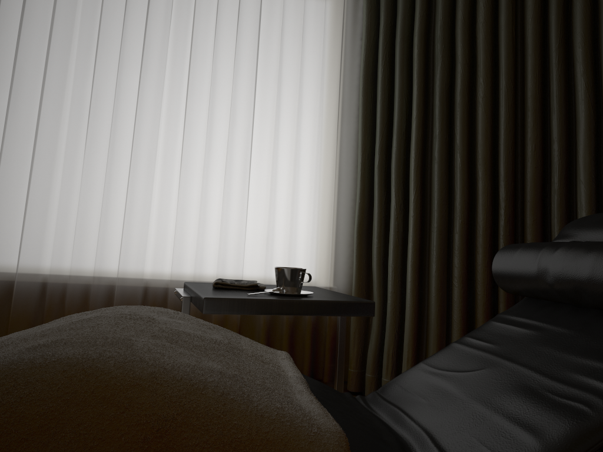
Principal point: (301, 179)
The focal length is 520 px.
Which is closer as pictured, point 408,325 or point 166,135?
point 408,325

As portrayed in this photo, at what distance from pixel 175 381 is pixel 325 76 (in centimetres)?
218

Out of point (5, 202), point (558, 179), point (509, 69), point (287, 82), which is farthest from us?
point (287, 82)

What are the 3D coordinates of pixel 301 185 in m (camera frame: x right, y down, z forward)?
(0.00, 0.03, 2.59)

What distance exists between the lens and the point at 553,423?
2.63ft

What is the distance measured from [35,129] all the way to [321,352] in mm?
1718

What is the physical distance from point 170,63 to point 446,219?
1504mm

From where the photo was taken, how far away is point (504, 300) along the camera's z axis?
2.08 metres

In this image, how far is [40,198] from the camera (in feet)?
7.71

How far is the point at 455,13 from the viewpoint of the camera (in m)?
2.43

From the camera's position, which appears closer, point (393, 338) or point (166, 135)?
point (393, 338)

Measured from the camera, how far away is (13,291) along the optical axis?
2.33 m

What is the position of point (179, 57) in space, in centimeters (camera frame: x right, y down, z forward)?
(-60, -59, 255)

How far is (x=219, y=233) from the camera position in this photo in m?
2.47

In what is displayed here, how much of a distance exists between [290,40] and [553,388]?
2136 mm

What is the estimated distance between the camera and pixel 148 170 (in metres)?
2.45

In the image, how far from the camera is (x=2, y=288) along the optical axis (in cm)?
231

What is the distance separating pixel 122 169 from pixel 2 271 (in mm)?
683

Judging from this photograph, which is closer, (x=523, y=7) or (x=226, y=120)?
(x=523, y=7)

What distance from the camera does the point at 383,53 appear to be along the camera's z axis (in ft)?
8.27

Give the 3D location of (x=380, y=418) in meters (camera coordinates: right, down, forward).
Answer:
(0.17, 0.50, 1.09)

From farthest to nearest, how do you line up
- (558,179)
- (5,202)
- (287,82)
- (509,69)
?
(287,82)
(5,202)
(509,69)
(558,179)

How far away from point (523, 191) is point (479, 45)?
0.67 m
